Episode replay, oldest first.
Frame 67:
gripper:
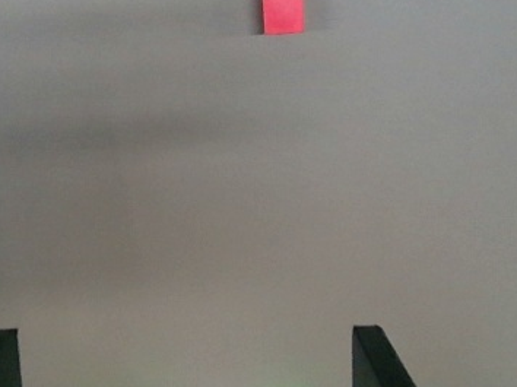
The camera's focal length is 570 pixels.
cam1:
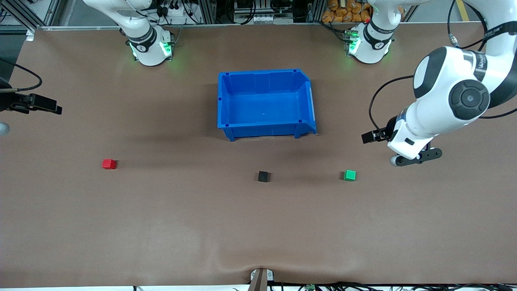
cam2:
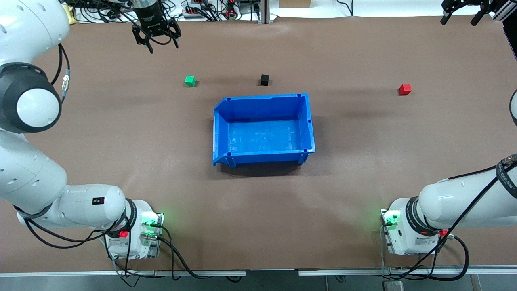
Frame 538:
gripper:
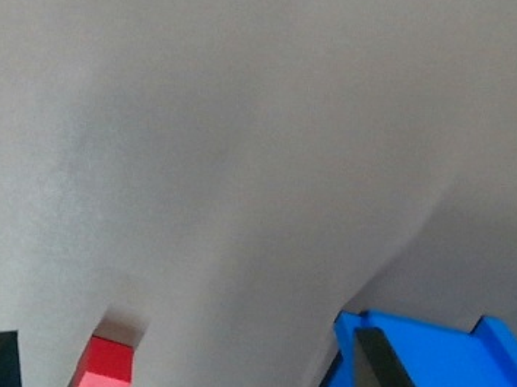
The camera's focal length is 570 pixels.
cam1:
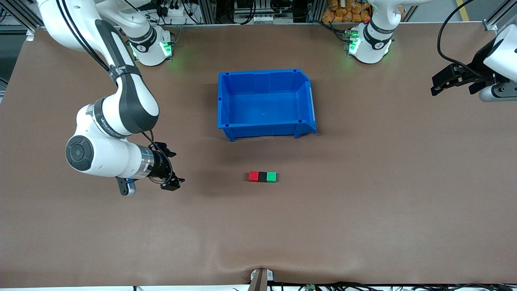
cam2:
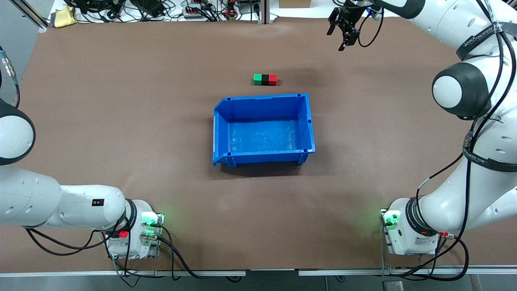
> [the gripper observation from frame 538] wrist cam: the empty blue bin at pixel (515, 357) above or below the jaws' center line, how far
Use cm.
A correction of 13.4 centimetres down.
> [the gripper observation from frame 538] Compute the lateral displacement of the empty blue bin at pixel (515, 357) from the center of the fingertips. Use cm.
Something like 22.8 centimetres to the right.
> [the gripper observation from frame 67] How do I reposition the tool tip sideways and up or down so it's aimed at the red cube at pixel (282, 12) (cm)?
Correction is 6.6 centimetres to the right and 12.6 centimetres up.
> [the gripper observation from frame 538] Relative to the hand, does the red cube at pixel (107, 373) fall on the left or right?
Easy: left.
